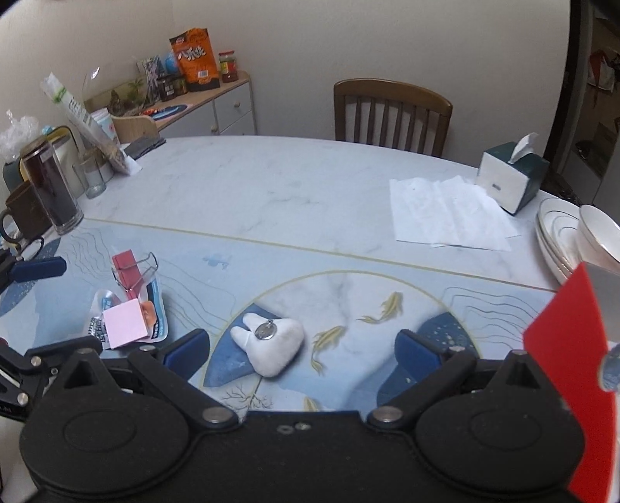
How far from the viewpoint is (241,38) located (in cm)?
89.0

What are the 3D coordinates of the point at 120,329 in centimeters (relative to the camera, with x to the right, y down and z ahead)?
(-17.3, 6.2, 22.8)

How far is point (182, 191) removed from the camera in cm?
43.0

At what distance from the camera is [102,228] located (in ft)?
1.255

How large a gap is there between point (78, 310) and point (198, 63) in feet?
3.218

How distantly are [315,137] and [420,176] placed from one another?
852 millimetres

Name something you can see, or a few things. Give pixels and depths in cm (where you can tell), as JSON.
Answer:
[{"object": "tissue box", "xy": [512, 178], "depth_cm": 33.3}, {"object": "wooden chair", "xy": [393, 92], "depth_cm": 89.4}, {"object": "patterned table", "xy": [271, 182], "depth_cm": 42.8}, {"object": "small round metal pendant", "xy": [266, 331], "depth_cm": 22.5}, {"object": "red box", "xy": [574, 368]}]

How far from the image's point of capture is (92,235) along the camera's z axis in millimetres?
369

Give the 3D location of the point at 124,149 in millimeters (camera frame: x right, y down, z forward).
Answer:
(-453, -292, 588)

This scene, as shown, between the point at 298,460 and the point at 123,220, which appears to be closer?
the point at 298,460

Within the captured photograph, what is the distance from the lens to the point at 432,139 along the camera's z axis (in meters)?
0.948

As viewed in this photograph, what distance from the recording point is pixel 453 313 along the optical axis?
0.256 m

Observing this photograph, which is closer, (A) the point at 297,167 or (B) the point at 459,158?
(A) the point at 297,167

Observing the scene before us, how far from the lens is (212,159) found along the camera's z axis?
505mm

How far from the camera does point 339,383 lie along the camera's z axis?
0.218 meters

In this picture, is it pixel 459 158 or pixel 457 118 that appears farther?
pixel 459 158

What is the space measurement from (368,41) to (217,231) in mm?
965

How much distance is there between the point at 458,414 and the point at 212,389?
0.695 feet
